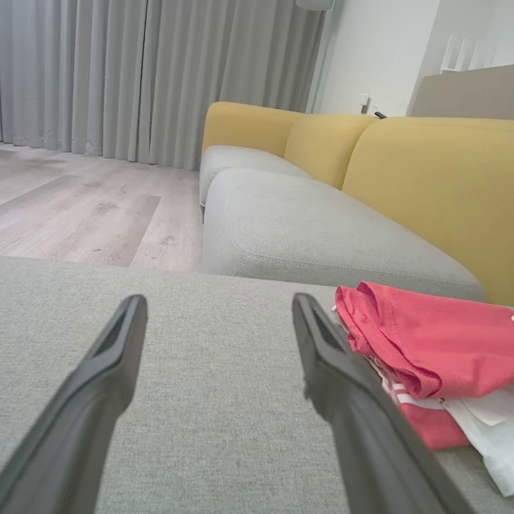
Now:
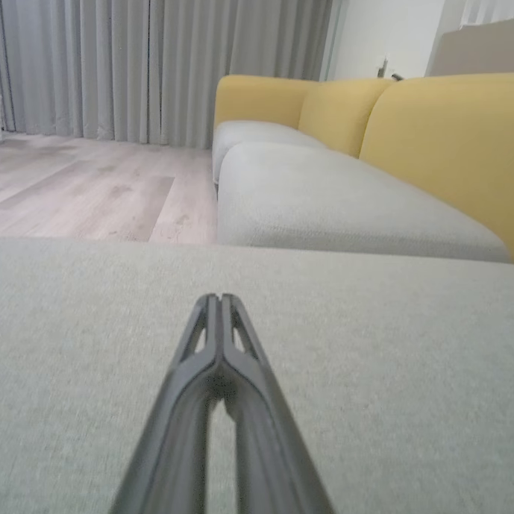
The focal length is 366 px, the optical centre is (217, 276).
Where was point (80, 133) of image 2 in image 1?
[68, 148]
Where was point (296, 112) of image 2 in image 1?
[282, 141]
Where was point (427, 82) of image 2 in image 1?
[407, 122]
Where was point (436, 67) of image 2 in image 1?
[417, 107]
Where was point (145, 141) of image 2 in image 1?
[133, 159]
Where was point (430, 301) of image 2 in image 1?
hidden
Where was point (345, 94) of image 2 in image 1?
[330, 127]
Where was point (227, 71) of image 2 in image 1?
[218, 96]
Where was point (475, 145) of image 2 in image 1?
[452, 186]
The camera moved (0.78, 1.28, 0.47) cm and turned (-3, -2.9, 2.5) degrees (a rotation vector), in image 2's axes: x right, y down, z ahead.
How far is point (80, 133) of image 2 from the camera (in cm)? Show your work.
Match in image 1: (68, 148)
Lens distortion: small
With the camera's turn undone = (68, 148) rotated by (3, 2.9, -2.5) degrees = (81, 135)
Shift in y = 135 − 133 = 2 px, too small to triangulate
Depth by eye ≈ 347.6 cm
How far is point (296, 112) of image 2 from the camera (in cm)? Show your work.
Match in image 1: (282, 141)
Lens distortion: small
With the camera's turn undone = (282, 141) rotated by (3, 2.9, -2.5) degrees = (296, 114)
Shift in y = 114 − 112 = 2 px, too small to triangulate
Depth by eye ≈ 260.9 cm
